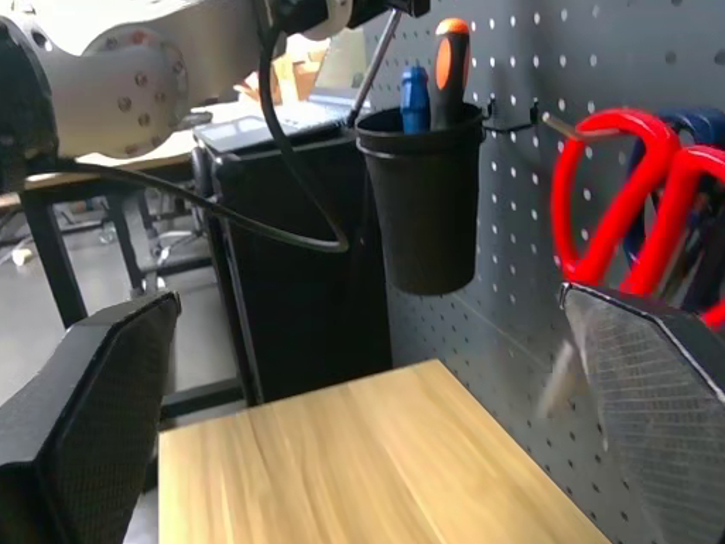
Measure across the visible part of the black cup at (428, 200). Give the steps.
True span ≈ 6.3 cm
Edge pixels: (376, 204), (476, 198)
Span in the image = √((476 − 376)² + (204 − 198)²) = 100 px
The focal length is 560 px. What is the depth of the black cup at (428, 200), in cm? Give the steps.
Distance = focal length × true span / span in the image = 560 × 6.3 / 100 = 35.3 cm
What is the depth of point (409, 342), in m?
0.673
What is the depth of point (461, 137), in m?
0.319
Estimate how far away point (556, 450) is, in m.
0.401
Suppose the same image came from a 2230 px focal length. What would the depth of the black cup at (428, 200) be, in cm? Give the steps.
Distance = focal length × true span / span in the image = 2230 × 6.3 / 100 = 140.5 cm
